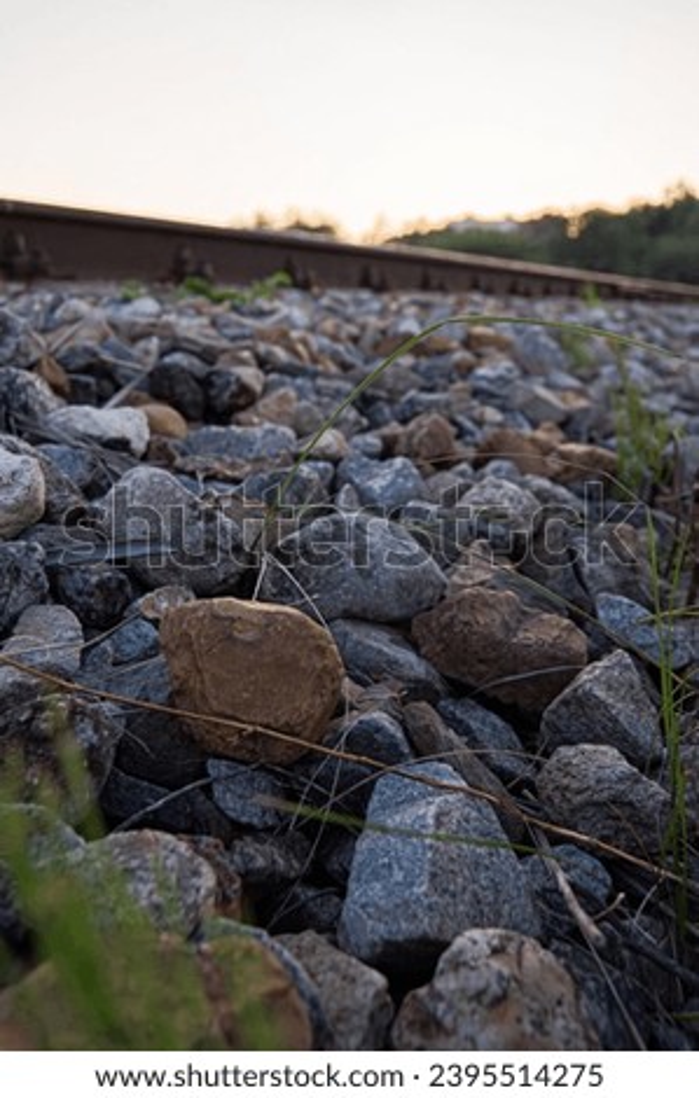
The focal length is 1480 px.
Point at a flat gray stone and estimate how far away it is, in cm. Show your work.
Position in the image: (494, 1001)
Opposite edges: (403, 1003), (578, 996)
Apparent size = sqrt((578 - 403)^2 + (1003 - 996)^2) = 175 px
True size: about 5.2 cm
Depth = focal length * true size / apparent size = 1480 * 5.2 / 175 = 44.0 cm
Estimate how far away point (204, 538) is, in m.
0.653
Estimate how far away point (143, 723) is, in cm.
54.6
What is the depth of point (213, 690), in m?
0.535
